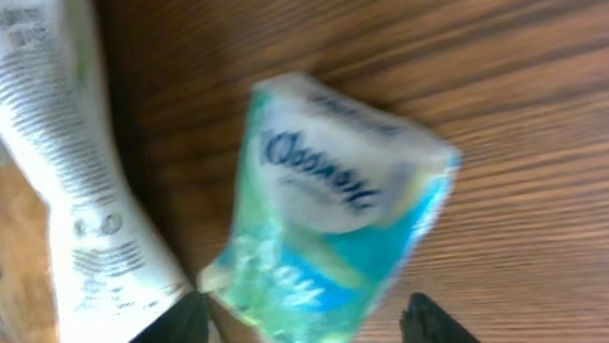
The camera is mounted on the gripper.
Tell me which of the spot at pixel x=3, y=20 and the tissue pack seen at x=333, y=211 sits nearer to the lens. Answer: Of the tissue pack seen at x=333, y=211 and the spot at pixel x=3, y=20, the one nearer the lens is the tissue pack seen at x=333, y=211.
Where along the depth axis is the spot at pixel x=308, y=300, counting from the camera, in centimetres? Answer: From where the picture was taken, the spot at pixel x=308, y=300 is about 10.9 cm away.
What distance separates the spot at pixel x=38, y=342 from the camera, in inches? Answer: The depth of the spot at pixel x=38, y=342 is 7.1 in.
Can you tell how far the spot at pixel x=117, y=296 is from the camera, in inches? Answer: The spot at pixel x=117, y=296 appears at a camera distance of 5.5 in.
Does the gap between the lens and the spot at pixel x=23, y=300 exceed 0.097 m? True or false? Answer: True.
